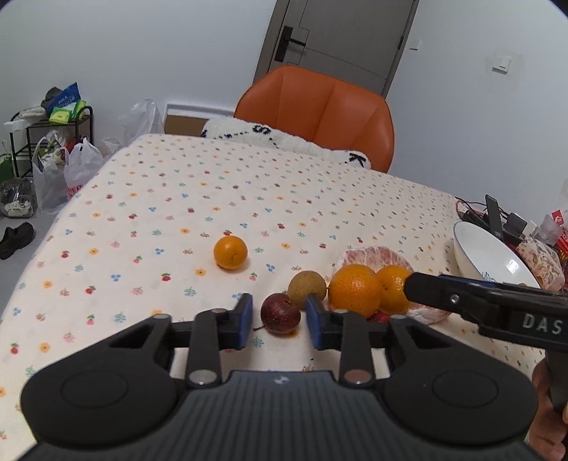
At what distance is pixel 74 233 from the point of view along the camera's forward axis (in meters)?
0.175

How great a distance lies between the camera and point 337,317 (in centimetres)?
10.8

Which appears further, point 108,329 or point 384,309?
point 384,309

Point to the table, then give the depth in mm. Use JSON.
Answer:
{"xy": [160, 213], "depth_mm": 228}

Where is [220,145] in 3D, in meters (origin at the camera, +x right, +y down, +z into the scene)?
(-0.098, -0.147, 0.398)

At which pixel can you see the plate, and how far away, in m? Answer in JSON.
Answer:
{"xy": [483, 248], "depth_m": 0.331}

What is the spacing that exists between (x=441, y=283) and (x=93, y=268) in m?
0.229

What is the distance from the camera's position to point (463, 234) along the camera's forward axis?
31.8 cm

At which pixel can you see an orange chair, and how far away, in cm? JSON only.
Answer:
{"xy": [320, 114], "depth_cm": 76.1}

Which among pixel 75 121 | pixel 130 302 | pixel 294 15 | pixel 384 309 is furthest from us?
pixel 294 15

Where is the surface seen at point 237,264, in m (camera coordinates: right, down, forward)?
(-0.032, 0.020, 0.194)

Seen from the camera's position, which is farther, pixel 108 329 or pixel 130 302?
pixel 130 302

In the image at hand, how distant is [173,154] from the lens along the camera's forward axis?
33.5cm

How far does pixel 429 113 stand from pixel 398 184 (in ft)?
3.619

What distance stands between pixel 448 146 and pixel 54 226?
4.809 feet

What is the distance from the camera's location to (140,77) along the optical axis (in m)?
1.211

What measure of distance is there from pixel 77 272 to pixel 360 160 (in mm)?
696

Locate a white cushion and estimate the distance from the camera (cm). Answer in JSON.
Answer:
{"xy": [284, 138], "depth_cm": 69.3}

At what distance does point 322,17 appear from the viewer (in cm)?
117.0

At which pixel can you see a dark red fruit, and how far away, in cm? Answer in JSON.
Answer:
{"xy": [280, 313], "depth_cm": 15.7}

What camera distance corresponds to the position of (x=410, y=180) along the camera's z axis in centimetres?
135.8

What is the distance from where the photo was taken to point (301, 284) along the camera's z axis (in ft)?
0.586

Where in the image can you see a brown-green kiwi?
(306, 288)
